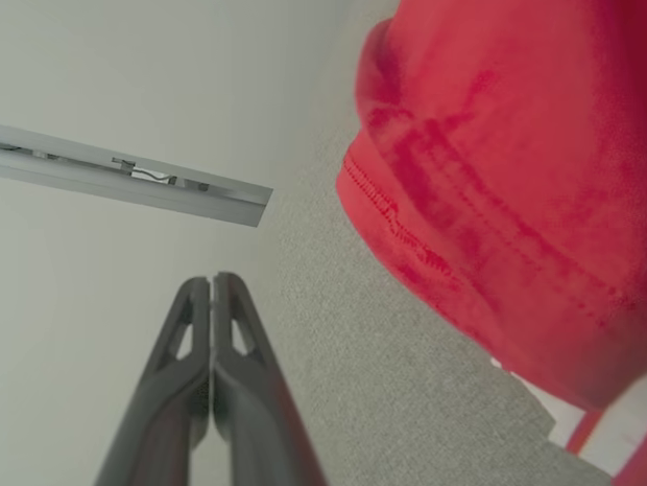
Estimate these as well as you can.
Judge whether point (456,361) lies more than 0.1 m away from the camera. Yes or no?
Yes
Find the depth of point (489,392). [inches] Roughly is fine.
The camera is 8 in from point (489,392).
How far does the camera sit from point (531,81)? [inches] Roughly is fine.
Approximately 5 in.
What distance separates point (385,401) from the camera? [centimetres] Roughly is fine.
Close to 25 cm.
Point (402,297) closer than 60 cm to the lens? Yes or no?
Yes
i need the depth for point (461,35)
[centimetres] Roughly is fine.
The depth is 16 cm.
